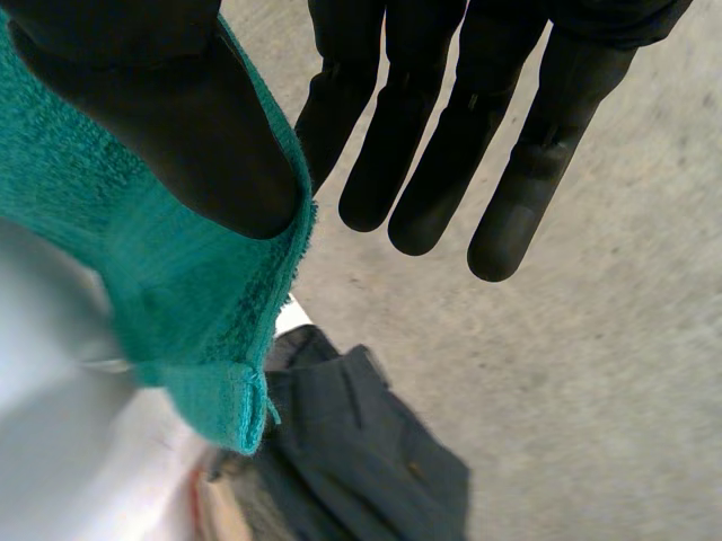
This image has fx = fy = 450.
Q1. What depth would a depth sensor at the camera report for the point at <581, 173>, in inches? Return JSON.
A1. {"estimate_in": 24.6}

Q2. Say how far the point at <27, 302> is from the point at <581, 173>. Give it in inches. Return JSON.
A2. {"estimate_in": 26.2}

Q3. The point at <165, 453> from the point at <631, 256>, distance, in inches? Return JSON.
A3. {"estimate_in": 25.3}

Q4. Are the camera and the point at <122, 507> separated by more than 9 in? Return JSON.
A4. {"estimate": true}

Q5. Tell me the distance from the viewpoint to the point at <126, 401>. Give it in inches. Return JSON.
A5. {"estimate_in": 15.6}

Q6. What's the camera depth reading for the point at <165, 453>, in inches? Return JSON.
A6. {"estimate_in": 15.8}

